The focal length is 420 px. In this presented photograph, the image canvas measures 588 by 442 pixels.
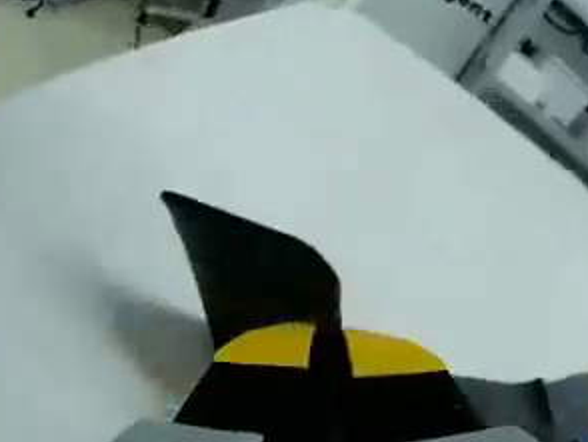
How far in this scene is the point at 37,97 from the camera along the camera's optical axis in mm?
239

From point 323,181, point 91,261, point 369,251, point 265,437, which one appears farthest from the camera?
point 323,181

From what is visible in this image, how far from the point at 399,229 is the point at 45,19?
186.9 cm

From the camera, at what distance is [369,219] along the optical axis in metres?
0.345

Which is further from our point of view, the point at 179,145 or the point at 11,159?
the point at 179,145

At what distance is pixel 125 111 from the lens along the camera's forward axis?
0.280 m

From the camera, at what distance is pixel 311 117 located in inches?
16.30

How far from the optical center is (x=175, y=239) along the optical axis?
23.5 centimetres

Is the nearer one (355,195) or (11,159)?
(11,159)

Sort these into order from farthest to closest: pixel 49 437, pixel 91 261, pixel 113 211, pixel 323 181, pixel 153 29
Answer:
pixel 153 29 > pixel 323 181 > pixel 113 211 > pixel 91 261 > pixel 49 437

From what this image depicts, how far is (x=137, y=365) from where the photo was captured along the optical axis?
6.90 inches

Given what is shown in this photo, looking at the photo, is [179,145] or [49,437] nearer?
[49,437]

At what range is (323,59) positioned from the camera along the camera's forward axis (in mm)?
552

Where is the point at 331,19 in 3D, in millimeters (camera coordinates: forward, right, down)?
(738, 67, -381)

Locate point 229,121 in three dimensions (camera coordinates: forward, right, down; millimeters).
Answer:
(338, -54, -80)

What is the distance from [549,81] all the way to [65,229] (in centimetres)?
238.8

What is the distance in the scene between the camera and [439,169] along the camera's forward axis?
494mm

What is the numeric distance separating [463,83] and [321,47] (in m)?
1.958

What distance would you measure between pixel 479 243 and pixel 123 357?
363 millimetres

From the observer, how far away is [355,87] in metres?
0.538

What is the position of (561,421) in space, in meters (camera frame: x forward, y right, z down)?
(0.271, 0.207, 0.177)

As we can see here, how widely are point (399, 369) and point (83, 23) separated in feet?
6.758

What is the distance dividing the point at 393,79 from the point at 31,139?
22.76 inches
